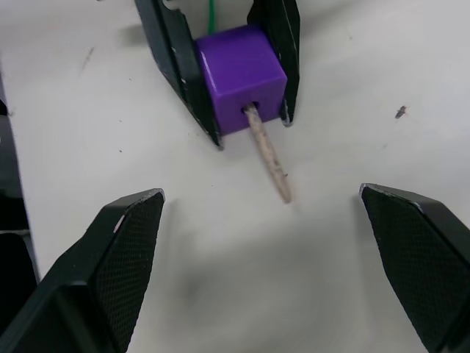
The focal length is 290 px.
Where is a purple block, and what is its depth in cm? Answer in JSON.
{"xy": [244, 73], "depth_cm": 10.7}
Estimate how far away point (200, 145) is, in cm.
12.7
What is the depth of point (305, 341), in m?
0.10
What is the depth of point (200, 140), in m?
0.13
